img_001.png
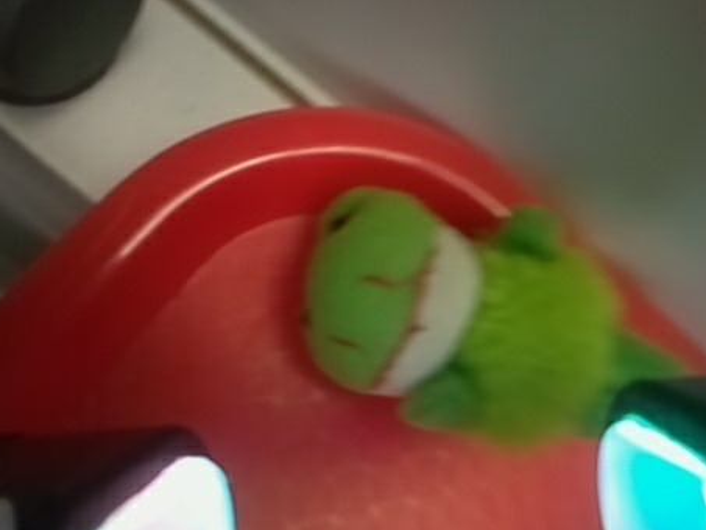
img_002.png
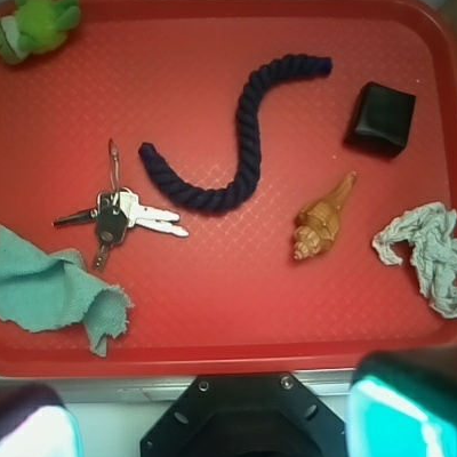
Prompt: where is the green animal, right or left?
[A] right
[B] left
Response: [B]

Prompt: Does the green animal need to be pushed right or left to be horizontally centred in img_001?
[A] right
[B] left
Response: [B]

